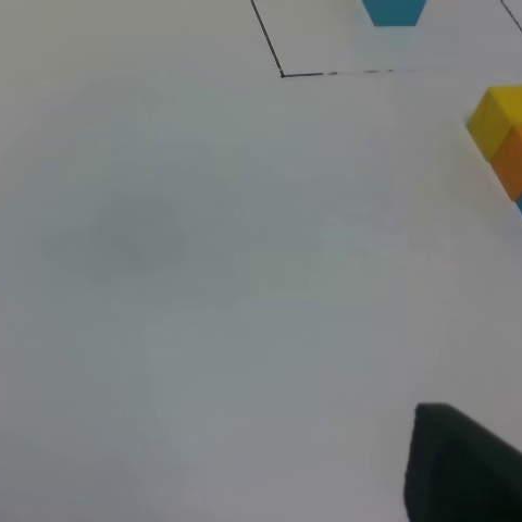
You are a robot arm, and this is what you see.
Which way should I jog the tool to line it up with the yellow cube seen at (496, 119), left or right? Going by the photo, right.
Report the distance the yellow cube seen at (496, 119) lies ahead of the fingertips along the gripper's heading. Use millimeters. I'd say 373 mm.
